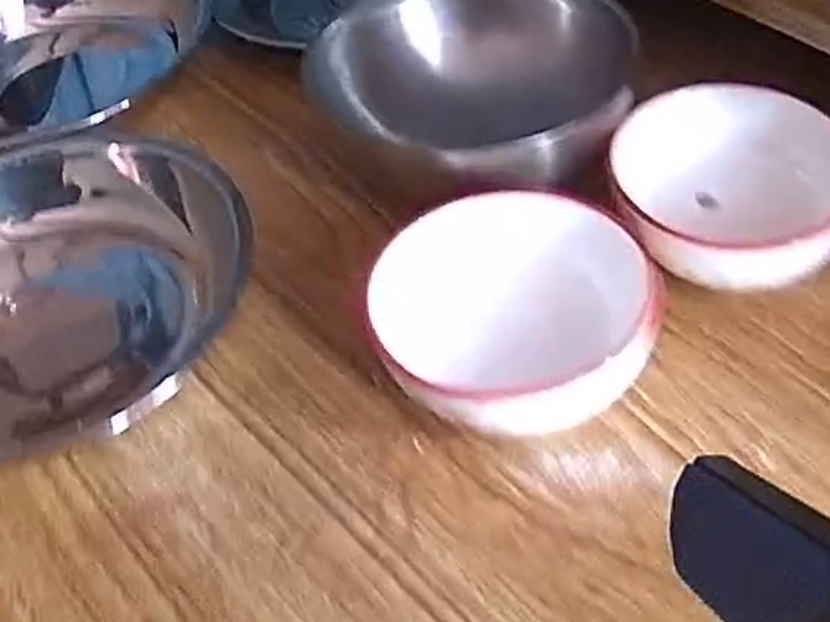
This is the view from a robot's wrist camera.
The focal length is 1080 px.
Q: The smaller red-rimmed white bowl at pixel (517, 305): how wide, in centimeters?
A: Approximately 8.7 cm.
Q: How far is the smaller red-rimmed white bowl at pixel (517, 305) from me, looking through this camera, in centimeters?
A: Approximately 33.1 cm.
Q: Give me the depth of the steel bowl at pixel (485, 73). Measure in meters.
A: Approximately 0.417 m.
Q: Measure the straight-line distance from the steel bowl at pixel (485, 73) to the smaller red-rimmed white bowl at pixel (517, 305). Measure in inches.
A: Approximately 4.7 in.
